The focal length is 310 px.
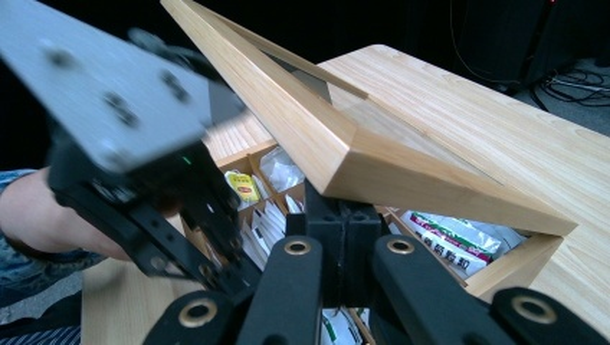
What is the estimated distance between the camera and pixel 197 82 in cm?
13.0

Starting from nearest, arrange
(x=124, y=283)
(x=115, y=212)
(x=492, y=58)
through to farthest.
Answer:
(x=115, y=212), (x=124, y=283), (x=492, y=58)

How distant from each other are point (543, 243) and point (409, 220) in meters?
0.09

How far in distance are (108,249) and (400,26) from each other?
5.029 ft

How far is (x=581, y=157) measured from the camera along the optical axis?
14.12 inches

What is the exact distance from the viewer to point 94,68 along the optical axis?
109mm

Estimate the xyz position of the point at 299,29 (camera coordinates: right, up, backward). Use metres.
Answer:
(-0.018, 0.571, -1.246)

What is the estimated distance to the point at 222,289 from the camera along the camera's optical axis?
0.507ft

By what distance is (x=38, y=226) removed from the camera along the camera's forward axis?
0.17 meters

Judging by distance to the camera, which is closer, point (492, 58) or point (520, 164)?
point (520, 164)

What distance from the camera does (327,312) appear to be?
193mm

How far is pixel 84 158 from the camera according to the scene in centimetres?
13.8

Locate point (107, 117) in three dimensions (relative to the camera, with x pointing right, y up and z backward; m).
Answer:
(-0.068, 0.019, -0.107)

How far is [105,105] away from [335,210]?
0.286 ft

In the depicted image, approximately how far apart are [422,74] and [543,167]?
26.3cm

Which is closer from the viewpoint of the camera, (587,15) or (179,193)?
(179,193)

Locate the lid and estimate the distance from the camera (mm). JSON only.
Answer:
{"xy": [338, 151], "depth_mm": 76}

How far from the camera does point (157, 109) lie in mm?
117
